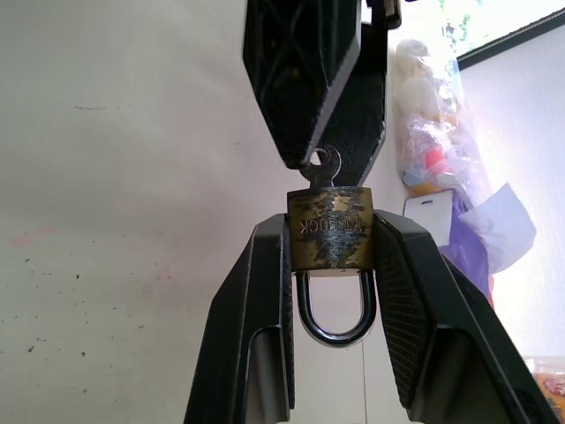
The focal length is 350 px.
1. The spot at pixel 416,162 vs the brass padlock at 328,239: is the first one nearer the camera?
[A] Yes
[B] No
B
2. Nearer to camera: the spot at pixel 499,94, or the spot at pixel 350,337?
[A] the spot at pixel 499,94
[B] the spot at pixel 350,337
B
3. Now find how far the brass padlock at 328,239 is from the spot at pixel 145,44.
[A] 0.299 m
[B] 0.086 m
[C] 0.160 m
C
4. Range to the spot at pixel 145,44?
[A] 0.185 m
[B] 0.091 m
A
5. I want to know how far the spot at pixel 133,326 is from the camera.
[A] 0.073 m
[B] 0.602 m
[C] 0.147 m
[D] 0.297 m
C
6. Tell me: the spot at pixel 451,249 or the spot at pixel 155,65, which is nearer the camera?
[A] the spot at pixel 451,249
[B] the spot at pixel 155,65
B
